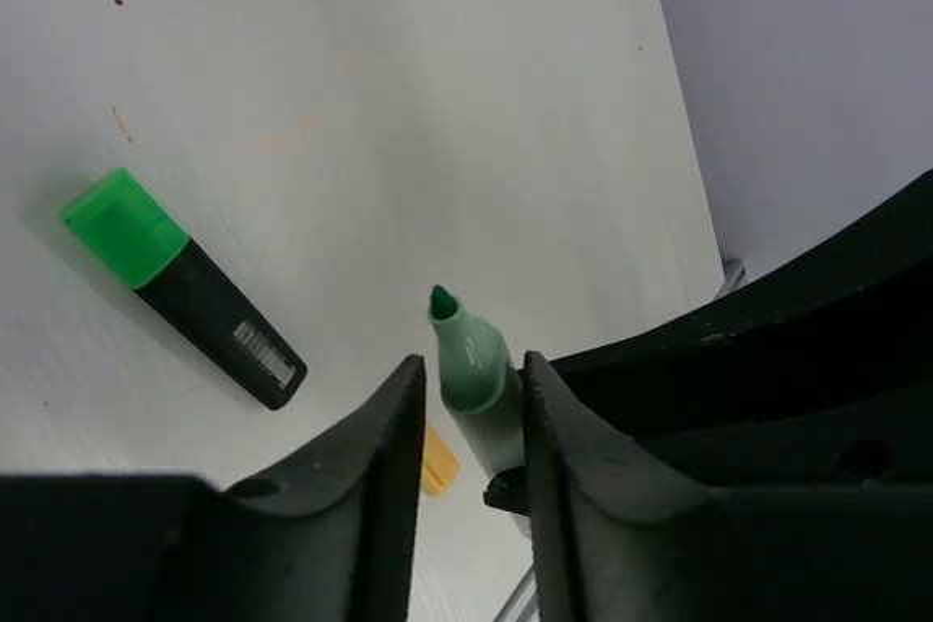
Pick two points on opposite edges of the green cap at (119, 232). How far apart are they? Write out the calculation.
Physical span: about 2.5 cm
Opposite edges: (98, 255), (153, 199)
Apparent span = sqrt((153 - 98)^2 + (255 - 199)^2) = 78 px
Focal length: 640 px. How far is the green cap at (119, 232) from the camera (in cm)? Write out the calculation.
Distance from the camera = focal length * physical span / apparent span = 640 * 2.5 / 78 = 20.5 cm
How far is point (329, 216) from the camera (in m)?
0.29
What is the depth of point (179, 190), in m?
0.24
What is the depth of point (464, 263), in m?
0.36
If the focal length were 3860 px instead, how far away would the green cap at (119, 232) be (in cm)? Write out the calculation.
Distance from the camera = focal length * physical span / apparent span = 3860 * 2.5 / 78 = 123.7 cm
